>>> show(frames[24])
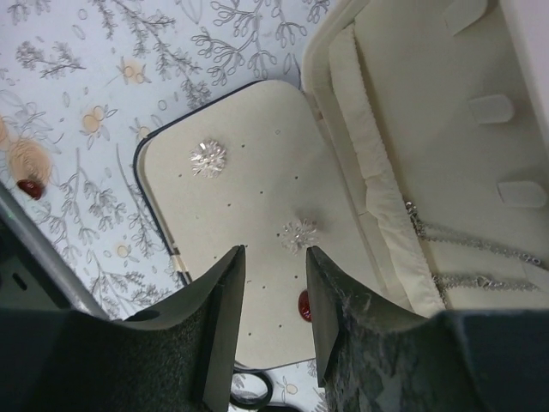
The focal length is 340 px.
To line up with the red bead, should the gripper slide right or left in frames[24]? Left.
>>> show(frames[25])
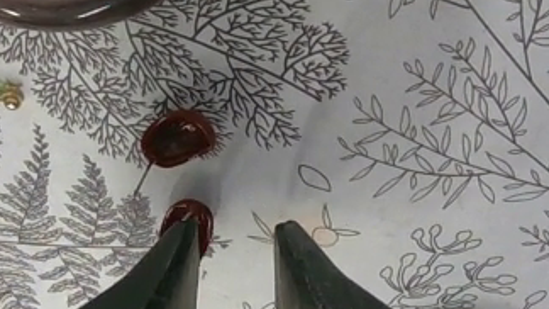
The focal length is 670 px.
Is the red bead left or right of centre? Left.
